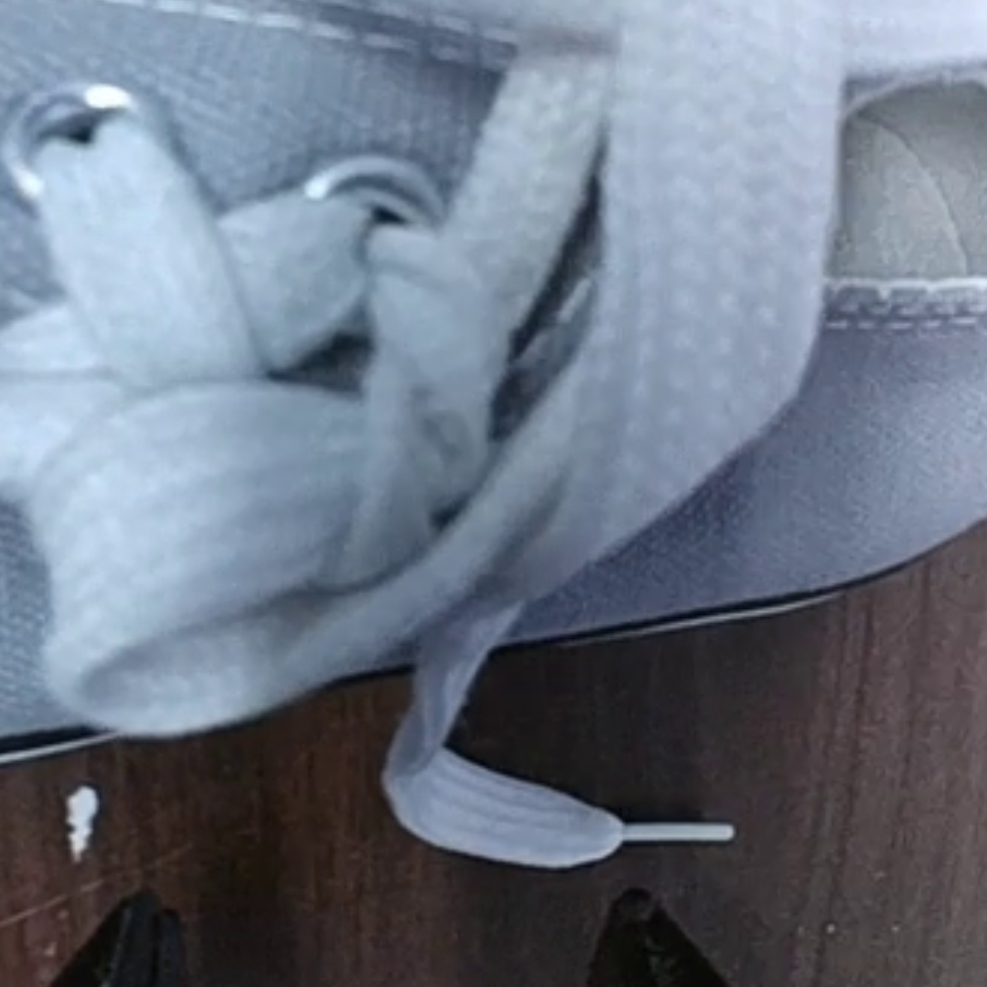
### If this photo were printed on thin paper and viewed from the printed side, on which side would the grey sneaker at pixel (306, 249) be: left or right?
left

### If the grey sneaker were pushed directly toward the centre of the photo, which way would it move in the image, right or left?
right

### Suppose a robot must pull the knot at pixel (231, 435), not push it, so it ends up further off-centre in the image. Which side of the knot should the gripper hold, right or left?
left

